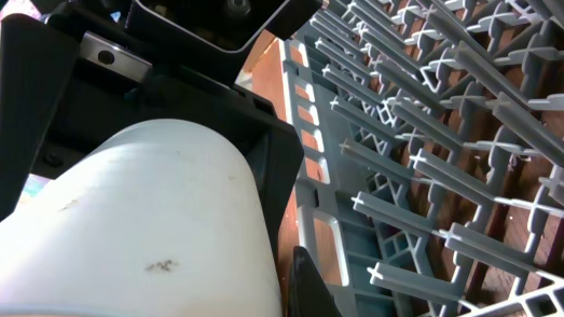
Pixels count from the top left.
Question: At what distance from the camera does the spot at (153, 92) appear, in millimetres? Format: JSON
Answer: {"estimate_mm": 128}

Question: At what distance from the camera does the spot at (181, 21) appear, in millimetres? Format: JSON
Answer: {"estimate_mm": 120}

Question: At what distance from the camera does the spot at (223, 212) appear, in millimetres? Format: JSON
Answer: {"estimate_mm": 80}

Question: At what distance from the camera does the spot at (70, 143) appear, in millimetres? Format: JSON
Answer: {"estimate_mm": 128}

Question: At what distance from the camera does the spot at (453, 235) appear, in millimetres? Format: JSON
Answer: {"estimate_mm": 180}

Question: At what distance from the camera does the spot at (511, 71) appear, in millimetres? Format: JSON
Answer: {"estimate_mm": 281}

